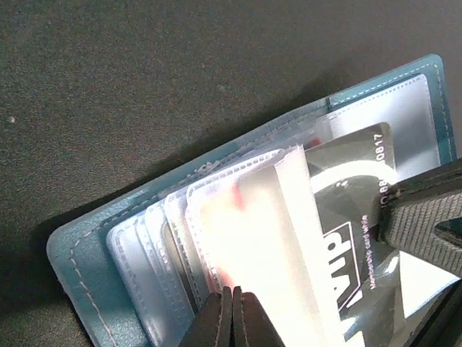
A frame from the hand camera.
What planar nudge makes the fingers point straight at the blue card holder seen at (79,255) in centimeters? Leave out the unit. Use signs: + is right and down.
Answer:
(-3.3, -2.3)
